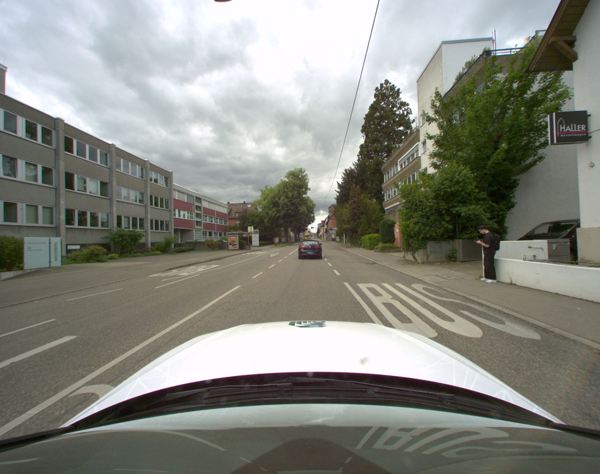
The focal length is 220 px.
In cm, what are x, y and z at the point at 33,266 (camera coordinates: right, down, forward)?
(-1536, 175, 1273)

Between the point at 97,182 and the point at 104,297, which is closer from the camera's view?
the point at 104,297

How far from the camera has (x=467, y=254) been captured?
36.7 ft

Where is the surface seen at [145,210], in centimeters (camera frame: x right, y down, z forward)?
(-2034, -314, 2876)

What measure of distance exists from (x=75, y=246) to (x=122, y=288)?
61.6ft

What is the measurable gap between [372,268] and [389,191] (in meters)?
28.3

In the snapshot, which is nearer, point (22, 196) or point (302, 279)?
point (302, 279)

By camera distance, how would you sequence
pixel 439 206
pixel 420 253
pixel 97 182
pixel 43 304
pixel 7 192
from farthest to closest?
pixel 97 182 → pixel 7 192 → pixel 420 253 → pixel 439 206 → pixel 43 304

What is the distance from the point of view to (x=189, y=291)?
681 cm

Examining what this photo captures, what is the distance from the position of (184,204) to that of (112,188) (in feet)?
49.5

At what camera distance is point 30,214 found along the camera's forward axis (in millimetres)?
17376

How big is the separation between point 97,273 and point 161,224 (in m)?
25.2

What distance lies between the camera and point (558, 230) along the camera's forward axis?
33.8ft

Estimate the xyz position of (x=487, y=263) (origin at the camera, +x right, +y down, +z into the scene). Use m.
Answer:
(5.52, 0.82, 6.76)

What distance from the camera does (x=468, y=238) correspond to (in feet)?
37.4

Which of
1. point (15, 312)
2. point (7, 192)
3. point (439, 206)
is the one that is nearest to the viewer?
point (15, 312)

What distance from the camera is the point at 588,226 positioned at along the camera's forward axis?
7.00 m

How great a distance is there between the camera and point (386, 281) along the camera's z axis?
739 centimetres

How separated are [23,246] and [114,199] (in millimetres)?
12729

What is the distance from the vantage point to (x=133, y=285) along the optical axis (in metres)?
8.68

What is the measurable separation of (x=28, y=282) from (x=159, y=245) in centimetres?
2090

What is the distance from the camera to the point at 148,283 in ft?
29.6

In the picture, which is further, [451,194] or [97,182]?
[97,182]
